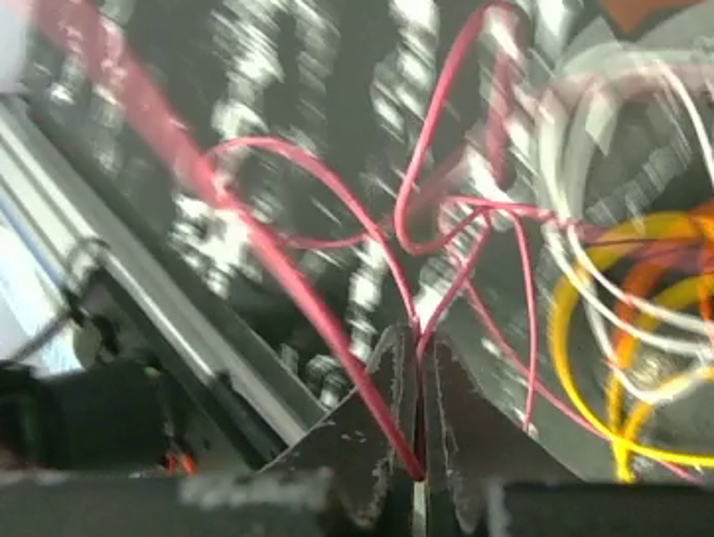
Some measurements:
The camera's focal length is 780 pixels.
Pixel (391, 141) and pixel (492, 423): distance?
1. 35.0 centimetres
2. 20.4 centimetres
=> 2
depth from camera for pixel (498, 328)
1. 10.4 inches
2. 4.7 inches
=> 1
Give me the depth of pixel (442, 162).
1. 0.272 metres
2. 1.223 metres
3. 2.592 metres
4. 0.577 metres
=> 1
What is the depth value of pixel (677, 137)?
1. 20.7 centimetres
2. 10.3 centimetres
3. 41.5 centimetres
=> 1
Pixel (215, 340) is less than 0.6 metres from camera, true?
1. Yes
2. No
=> 1
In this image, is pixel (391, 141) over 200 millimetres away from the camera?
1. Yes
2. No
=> 1
